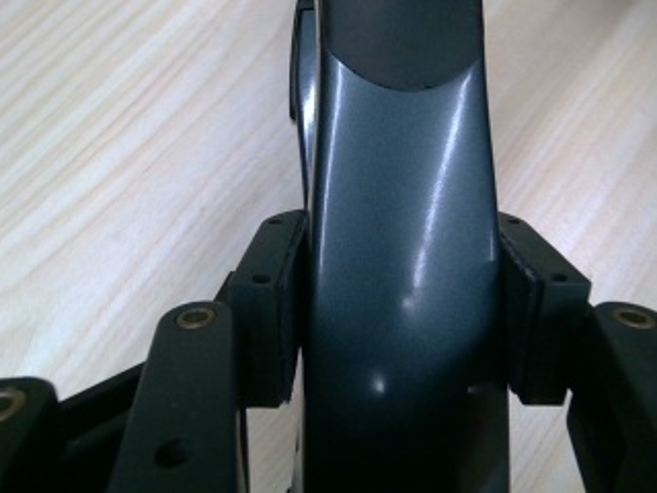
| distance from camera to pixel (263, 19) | 0.180 meters |
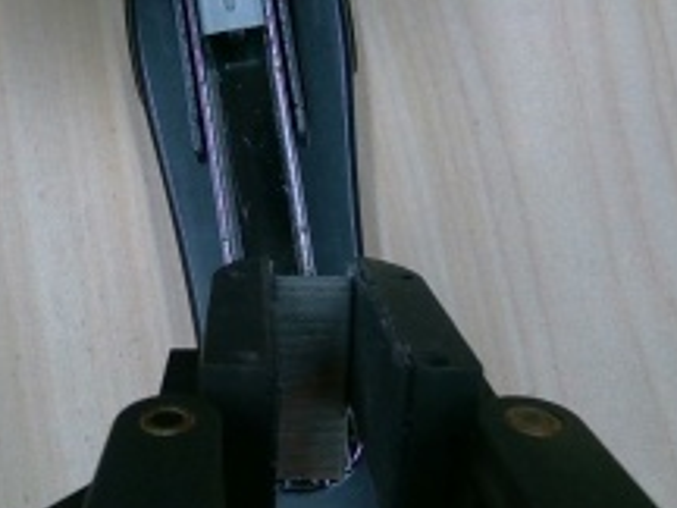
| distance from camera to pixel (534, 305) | 0.169 meters |
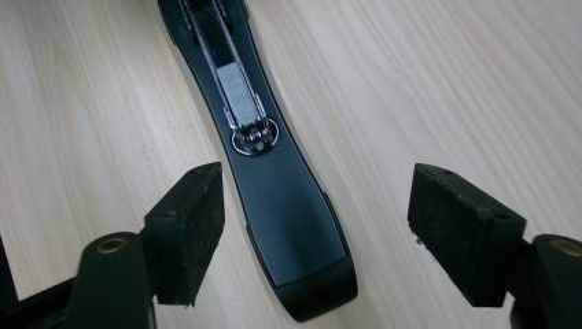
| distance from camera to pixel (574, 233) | 0.177 meters |
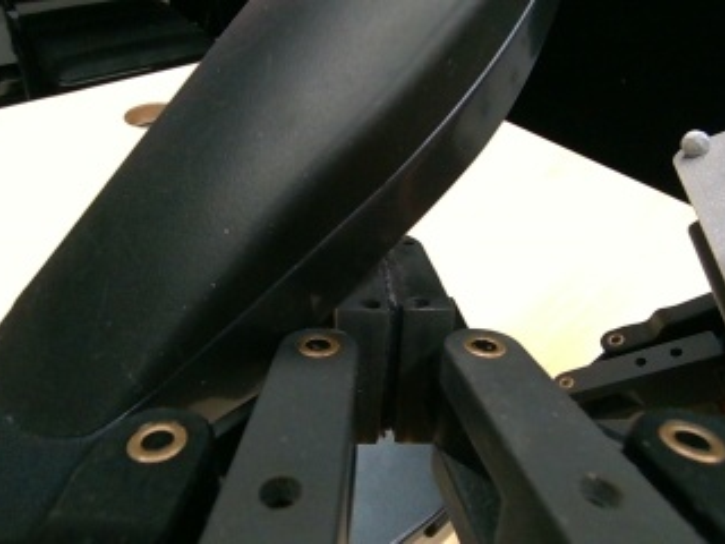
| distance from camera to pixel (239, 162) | 0.077 meters |
